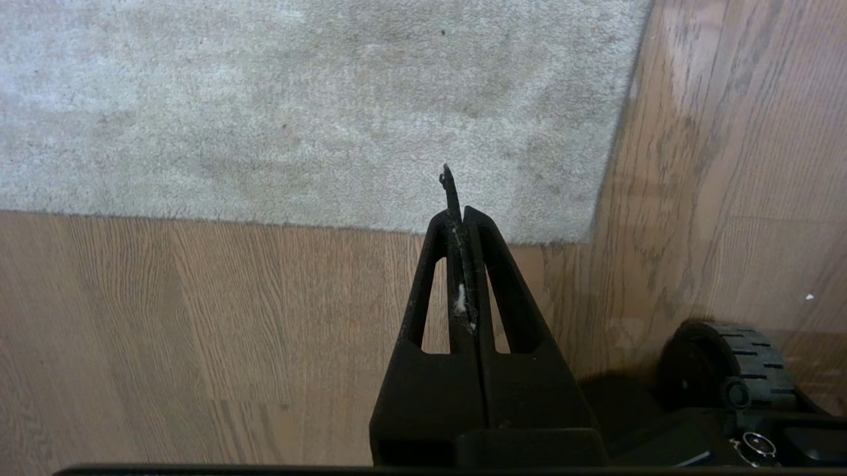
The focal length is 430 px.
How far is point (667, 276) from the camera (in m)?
0.506
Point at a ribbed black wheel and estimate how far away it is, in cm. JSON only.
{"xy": [716, 351], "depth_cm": 45.6}
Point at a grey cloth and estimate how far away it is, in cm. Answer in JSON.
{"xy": [245, 111], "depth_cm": 42.9}
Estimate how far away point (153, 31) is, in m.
0.401
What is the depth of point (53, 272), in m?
0.543
